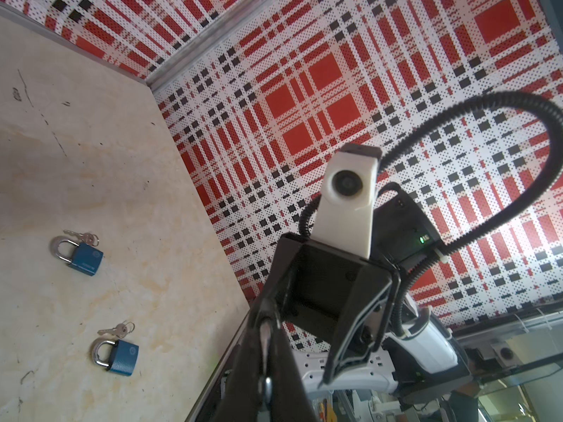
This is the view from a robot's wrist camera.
**Question:** Please tell me the depth of the spot at x=254, y=332 as seen from the camera.
**Answer:** Close to 88 millimeters.

**Question:** Please tell me the depth of the spot at x=479, y=126 as seen from the camera.
**Answer:** Close to 620 millimeters.

**Question:** Please tell me the depth of the spot at x=271, y=74 as seen from the camera.
**Answer:** Close to 687 millimeters.

**Question:** Please tell me the depth of the spot at x=114, y=256 as seen from the camera.
**Answer:** Close to 381 millimeters.

**Question:** Please tell me the depth of the spot at x=544, y=227 as seen from the camera.
**Answer:** Close to 628 millimeters.

**Question:** Please tell me the depth of the spot at x=50, y=386 as seen from the camera.
**Answer:** Close to 251 millimeters.

